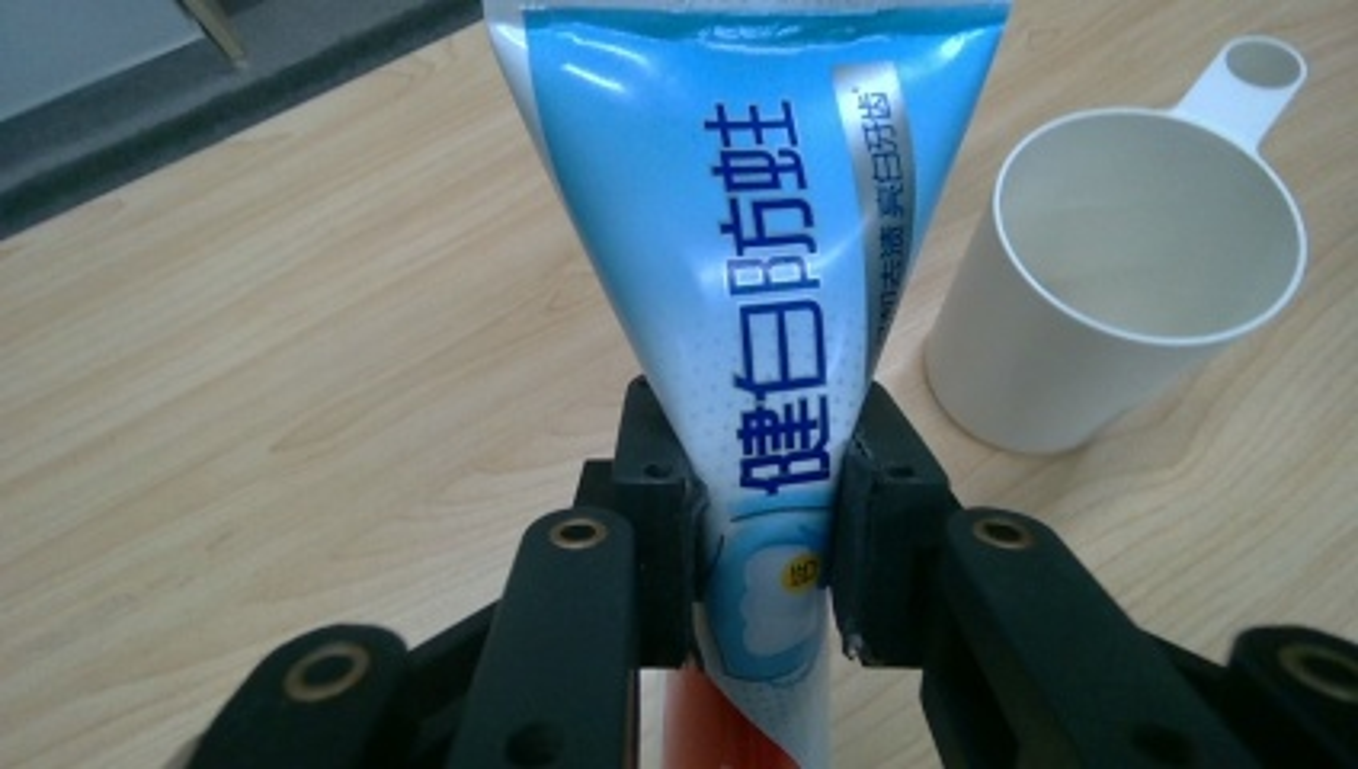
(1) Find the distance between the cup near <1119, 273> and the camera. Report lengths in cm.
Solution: around 23.6cm
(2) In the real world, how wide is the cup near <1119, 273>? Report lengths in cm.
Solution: around 7.6cm
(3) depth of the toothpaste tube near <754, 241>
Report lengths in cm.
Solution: around 8.0cm
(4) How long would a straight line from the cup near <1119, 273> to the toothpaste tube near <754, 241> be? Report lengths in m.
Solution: around 0.212m
